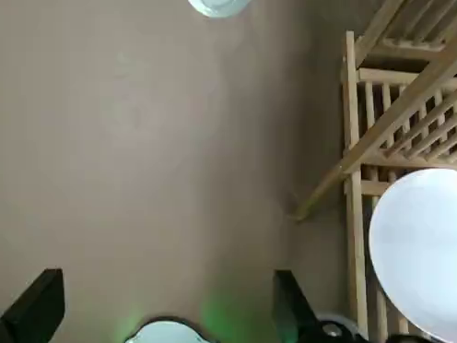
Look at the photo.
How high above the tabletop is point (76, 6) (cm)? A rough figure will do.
0 centimetres

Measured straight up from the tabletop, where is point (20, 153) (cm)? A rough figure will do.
0 centimetres

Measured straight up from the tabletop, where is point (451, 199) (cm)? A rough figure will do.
17 centimetres

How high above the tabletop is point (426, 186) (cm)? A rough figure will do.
17 centimetres

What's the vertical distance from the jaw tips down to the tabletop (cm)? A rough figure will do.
42 centimetres

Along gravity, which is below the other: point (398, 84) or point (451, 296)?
point (398, 84)

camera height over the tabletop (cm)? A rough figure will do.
54 centimetres

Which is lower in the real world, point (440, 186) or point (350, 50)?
point (350, 50)

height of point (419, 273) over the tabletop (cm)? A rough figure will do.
22 centimetres

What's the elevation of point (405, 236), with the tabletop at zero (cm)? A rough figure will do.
20 centimetres

